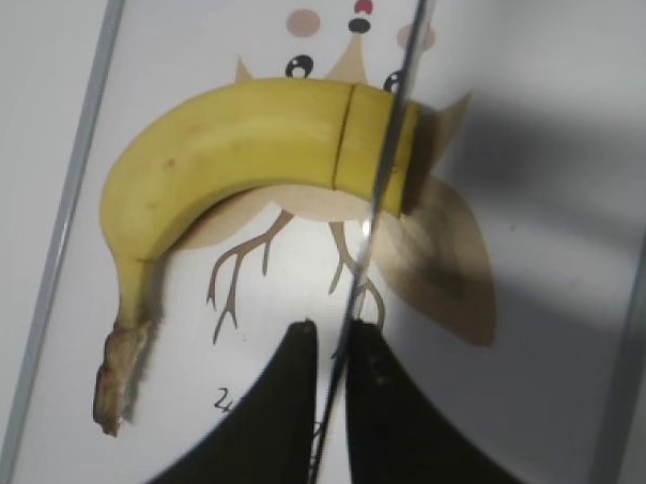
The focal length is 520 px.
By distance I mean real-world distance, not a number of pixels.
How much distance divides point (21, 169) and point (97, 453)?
0.13 m

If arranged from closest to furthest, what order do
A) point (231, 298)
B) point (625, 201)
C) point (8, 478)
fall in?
1. point (625, 201)
2. point (231, 298)
3. point (8, 478)

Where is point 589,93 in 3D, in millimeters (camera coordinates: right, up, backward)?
(87, 48, -171)

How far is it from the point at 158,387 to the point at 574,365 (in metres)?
0.15

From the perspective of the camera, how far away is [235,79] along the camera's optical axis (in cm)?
20.5

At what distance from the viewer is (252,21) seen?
203mm

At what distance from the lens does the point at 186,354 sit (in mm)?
207

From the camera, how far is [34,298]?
0.23 m

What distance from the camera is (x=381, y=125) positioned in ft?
0.52

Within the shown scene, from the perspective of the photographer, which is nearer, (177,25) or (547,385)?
(547,385)

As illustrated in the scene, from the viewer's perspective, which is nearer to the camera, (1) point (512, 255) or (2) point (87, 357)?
(1) point (512, 255)

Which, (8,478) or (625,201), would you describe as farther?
(8,478)

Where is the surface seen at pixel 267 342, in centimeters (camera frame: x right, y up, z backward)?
(-2.1, -3.7, -19.7)

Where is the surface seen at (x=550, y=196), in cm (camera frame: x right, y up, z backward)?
(7.4, 1.5, -17.2)

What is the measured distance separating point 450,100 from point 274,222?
77 millimetres

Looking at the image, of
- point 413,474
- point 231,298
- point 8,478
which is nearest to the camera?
point 413,474

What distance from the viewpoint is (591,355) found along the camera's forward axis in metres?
0.17

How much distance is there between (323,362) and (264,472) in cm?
12.7

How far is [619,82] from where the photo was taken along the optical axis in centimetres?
16.9

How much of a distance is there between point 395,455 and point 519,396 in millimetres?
118

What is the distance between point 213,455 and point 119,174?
0.14 m

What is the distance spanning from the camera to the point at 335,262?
0.19 metres

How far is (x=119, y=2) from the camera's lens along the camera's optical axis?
222 millimetres
